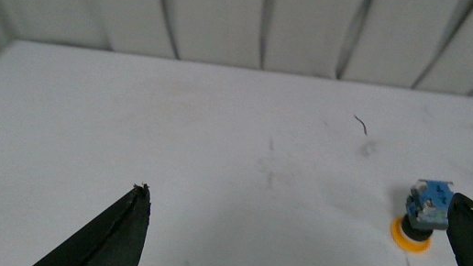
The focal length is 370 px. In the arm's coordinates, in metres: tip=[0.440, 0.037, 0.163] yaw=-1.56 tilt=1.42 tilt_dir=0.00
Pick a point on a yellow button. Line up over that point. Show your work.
Yellow button: pixel (403, 239)
Going straight down, the gripper lands: below the image
Offset right in the image ≈ 0.151 m
Offset up in the image ≈ 0.132 m
Image right, in the arm's axes = (cos(yaw), sin(yaw)) = (cos(-1.56), sin(-1.56)) = (0.011, -1.000)
Image up, in the arm's axes = (-sin(yaw), cos(yaw)) = (1.000, 0.011)
Move = offset right · image right + offset up · image up = 0.151 · (0.011, -1.000) + 0.132 · (1.000, 0.011) = (0.134, -0.150) m
Goal = tip + move = (0.440, 0.037) + (0.134, -0.150) = (0.574, -0.113) m
Length of the move = √(0.134² + (-0.150)²) = 0.201 m
Already lined up (within 0.02 m)? 0.201 ≥ 0.02, so no
